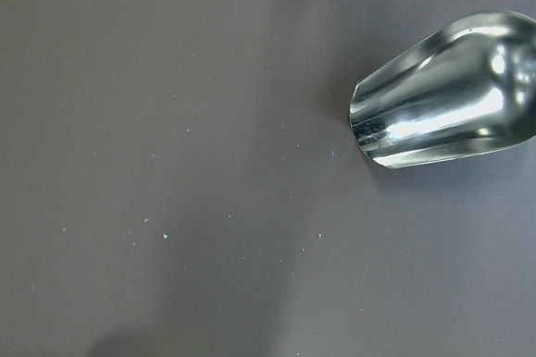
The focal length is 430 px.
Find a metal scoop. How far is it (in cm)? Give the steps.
Pixel: (458, 92)
Opposite edges: (458, 20), (487, 152)
Size in the image = √((487 - 458)² + (152 - 20)²) = 135 px
Physical size ≈ 9.6 cm
Depth = focal length × physical size / size in the image = 430 × 9.6 / 135 = 30.6 cm
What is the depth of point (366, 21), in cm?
34.1
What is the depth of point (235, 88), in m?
0.338
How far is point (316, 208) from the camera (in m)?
0.324
